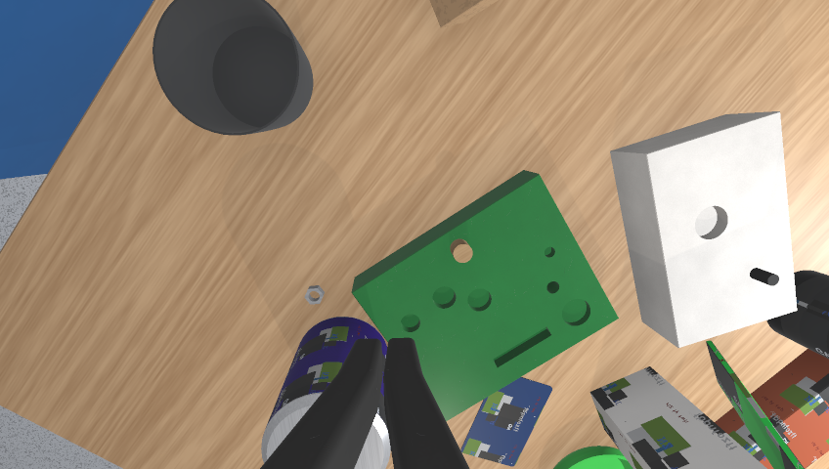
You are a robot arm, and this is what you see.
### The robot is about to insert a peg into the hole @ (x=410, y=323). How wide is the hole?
1.4 centimeters.

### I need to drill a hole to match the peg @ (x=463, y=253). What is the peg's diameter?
1.3 centimeters.

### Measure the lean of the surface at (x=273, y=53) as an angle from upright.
90°.

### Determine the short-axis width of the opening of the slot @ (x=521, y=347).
0.8 centimeters.

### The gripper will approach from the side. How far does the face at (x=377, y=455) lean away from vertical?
89°.

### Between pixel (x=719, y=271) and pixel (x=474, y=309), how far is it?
17.6 centimeters.

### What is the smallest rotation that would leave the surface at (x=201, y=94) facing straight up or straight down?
86°.

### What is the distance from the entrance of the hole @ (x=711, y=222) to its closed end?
1.0 centimeters.

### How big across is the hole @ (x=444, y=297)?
1.7 centimeters.

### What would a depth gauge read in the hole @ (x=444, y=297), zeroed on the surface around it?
0.8 centimeters.

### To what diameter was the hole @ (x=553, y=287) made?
1.0 centimeters.

